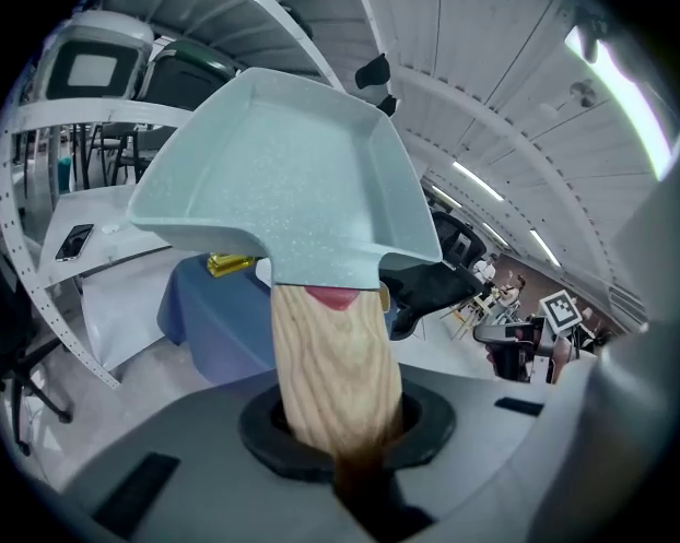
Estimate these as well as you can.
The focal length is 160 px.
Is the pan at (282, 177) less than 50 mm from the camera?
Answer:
No
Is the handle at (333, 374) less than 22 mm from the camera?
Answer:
No
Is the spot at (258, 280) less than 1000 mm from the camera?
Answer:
Yes
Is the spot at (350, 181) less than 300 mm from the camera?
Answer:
Yes
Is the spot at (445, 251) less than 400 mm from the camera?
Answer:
No
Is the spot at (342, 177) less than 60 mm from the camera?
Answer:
No
